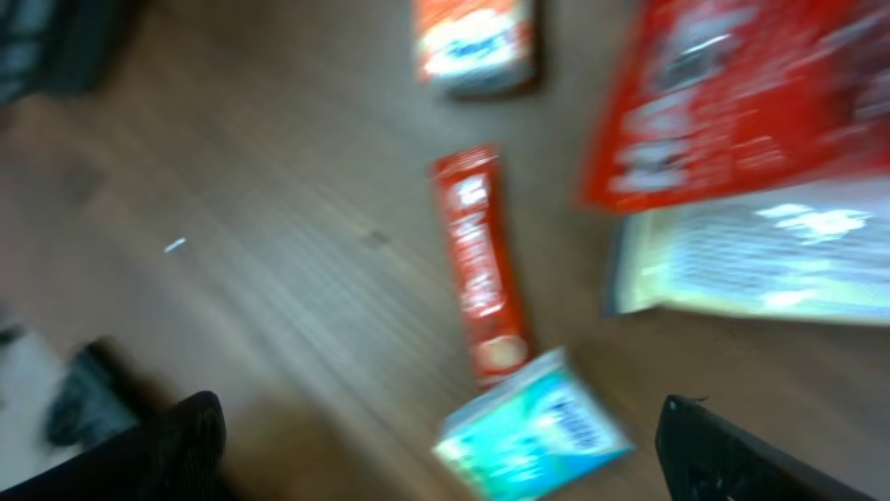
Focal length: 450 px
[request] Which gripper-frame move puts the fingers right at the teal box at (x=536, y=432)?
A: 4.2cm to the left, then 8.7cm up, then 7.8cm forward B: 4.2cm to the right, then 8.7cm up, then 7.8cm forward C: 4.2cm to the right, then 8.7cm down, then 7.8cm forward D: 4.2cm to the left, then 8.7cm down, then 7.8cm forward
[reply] C
